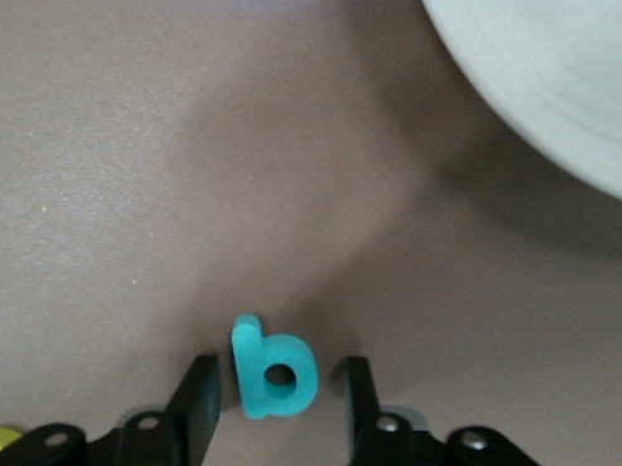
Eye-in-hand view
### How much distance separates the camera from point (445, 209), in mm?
150

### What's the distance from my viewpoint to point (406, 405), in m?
0.165

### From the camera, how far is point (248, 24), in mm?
137

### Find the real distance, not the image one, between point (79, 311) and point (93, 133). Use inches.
2.2

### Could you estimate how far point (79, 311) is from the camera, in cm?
15.4

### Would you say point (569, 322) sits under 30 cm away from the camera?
yes

